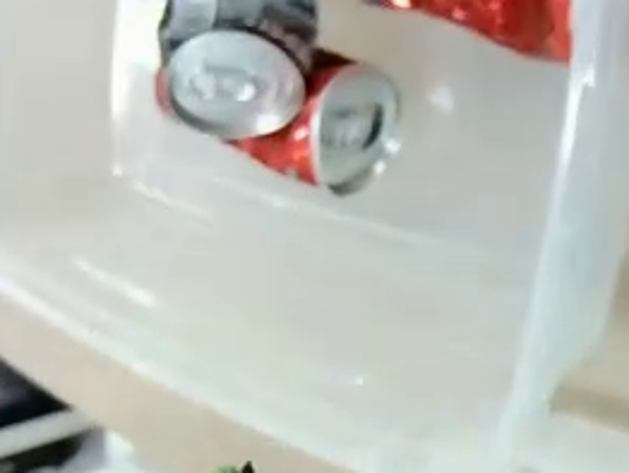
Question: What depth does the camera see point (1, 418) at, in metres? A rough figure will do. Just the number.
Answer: 2.35

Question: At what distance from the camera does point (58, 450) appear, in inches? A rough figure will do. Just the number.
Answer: 91

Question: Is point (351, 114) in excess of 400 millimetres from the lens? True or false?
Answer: false

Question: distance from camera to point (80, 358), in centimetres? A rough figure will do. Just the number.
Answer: 78

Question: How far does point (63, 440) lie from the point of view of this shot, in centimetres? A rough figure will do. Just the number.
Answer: 232

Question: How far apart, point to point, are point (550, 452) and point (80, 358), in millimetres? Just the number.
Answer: 465

